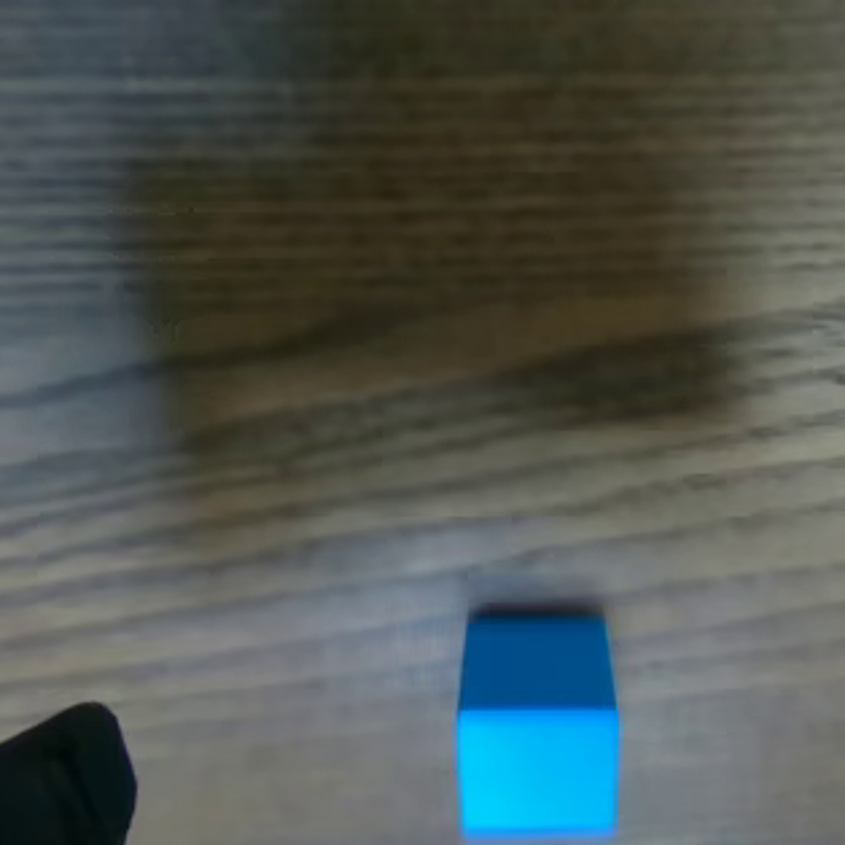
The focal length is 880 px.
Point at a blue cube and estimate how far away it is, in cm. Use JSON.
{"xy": [539, 717], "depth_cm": 13.9}
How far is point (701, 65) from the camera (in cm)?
12.2
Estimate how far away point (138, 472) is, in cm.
14.6
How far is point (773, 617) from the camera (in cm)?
16.3
